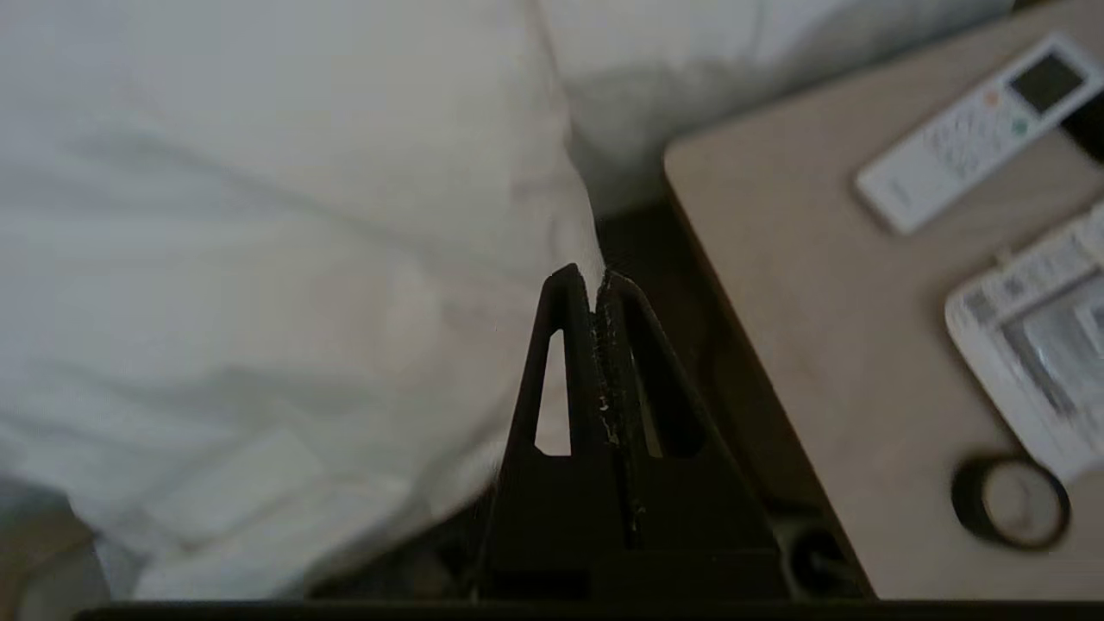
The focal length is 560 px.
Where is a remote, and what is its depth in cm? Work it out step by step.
Pixel: (910, 184)
Edge pixels: (958, 100), (1003, 161)
Apparent size = sqrt((1003 - 958)^2 + (161 - 100)^2) = 76 px
Physical size ≈ 5.2 cm
Depth = focal length * physical size / apparent size = 560 * 5.2 / 76 = 38.3 cm
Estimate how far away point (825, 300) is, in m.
0.370
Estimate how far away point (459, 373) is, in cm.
33.2
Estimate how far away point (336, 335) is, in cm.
31.8
